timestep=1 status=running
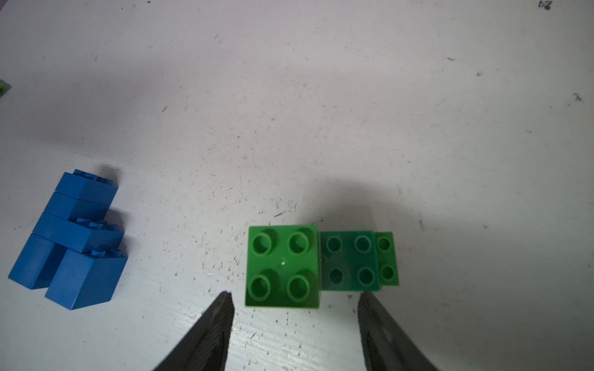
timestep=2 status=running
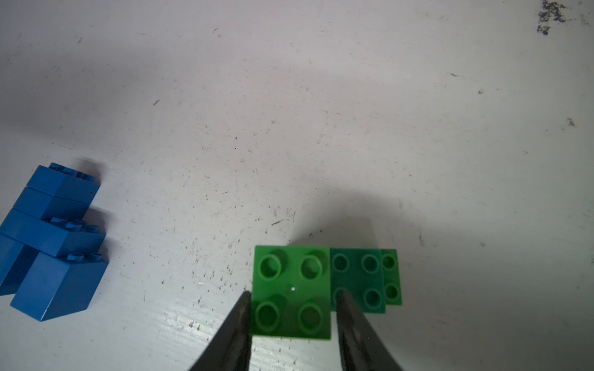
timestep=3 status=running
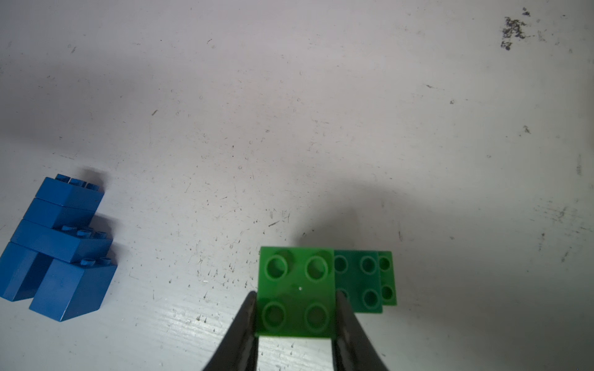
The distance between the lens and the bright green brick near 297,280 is 85 mm.
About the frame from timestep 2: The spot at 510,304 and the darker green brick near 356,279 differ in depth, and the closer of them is the darker green brick near 356,279.
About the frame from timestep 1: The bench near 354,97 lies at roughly 216 mm from the camera.
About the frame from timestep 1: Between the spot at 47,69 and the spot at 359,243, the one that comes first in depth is the spot at 359,243.
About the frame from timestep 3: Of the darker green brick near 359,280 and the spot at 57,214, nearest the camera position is the darker green brick near 359,280.
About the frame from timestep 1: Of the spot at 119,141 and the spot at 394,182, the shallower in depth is the spot at 394,182.
